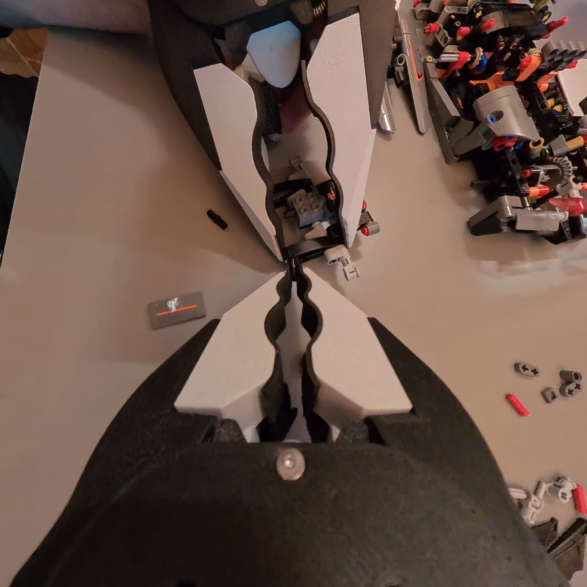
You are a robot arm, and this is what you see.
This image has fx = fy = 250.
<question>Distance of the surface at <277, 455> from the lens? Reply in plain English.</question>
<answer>The z-distance from the camera to the surface at <277, 455> is 2.0 inches.</answer>
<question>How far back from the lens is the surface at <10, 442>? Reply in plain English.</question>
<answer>Along the camera's viewing axis, the surface at <10, 442> is 5.2 inches out.</answer>
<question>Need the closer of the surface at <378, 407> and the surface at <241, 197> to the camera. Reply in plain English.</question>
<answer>Of the surface at <378, 407> and the surface at <241, 197>, the lower depth value goes to the surface at <378, 407>.</answer>
